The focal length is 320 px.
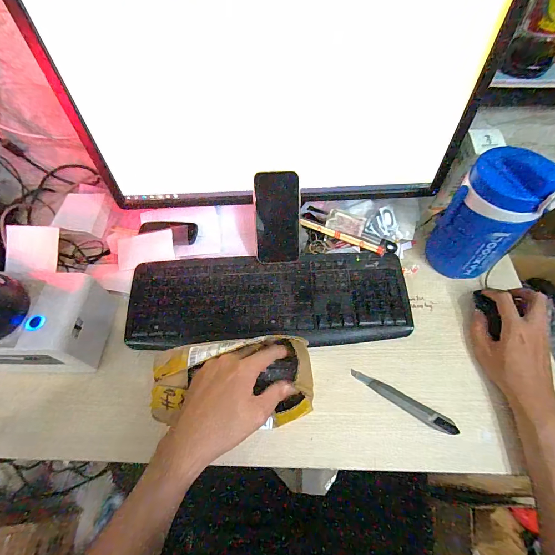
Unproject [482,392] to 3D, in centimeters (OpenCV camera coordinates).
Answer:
(29.0, 16.3, 44.8)

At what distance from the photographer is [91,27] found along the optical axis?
0.380 meters

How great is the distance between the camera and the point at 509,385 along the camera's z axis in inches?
16.75

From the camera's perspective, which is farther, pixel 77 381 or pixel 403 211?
pixel 403 211

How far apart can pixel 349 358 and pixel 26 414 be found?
485mm

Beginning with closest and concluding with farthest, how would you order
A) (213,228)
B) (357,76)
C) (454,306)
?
(357,76) < (454,306) < (213,228)

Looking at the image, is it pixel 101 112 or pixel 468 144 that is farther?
pixel 468 144

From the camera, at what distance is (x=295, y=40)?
0.466 metres

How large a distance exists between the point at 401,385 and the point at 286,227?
0.297 meters

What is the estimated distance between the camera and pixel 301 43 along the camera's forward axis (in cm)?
46.6

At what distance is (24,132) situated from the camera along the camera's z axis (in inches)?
22.62

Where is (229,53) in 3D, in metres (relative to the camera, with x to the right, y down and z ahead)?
(-0.071, -0.331, 0.468)

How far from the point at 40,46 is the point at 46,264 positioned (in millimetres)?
287

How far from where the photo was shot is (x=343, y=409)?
44.9 cm

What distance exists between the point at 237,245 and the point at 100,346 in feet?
0.904

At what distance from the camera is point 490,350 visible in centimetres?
46.0

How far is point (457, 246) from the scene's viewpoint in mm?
503

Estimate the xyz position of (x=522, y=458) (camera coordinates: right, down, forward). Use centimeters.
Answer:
(30.8, 22.8, 39.8)

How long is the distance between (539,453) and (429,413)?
123 mm

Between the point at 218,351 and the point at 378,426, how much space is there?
0.246m

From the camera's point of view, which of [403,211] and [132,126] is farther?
[403,211]

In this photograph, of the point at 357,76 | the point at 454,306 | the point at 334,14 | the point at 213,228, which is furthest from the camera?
the point at 213,228

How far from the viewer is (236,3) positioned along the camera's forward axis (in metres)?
0.443
